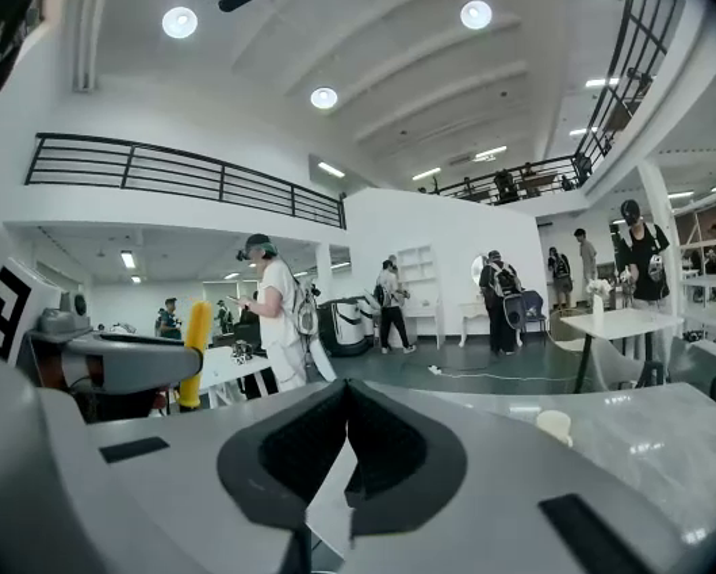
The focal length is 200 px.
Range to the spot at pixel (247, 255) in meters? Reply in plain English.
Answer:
About 1.34 metres from the camera.
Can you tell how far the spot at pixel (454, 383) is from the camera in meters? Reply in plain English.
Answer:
Estimated at 2.20 metres.
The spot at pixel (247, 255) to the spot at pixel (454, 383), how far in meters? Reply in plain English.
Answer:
I'd say 2.53 metres.
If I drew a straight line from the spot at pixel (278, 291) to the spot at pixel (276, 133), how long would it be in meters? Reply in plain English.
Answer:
Roughly 4.53 metres.
